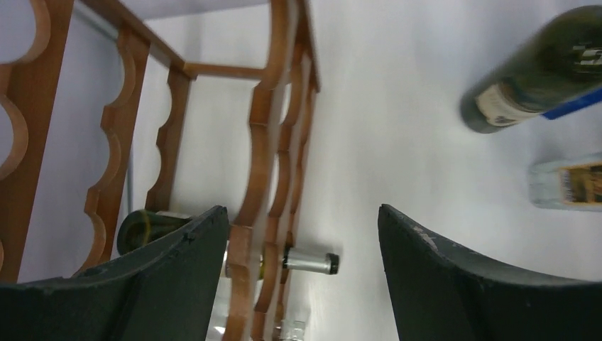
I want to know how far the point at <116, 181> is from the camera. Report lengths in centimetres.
34.5 centimetres
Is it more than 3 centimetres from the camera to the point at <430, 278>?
yes
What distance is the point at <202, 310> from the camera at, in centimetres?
10.9 centimetres
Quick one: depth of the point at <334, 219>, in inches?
18.0 inches
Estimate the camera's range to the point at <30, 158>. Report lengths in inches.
9.3 inches
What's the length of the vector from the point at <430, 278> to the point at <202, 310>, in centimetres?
7.8 centimetres
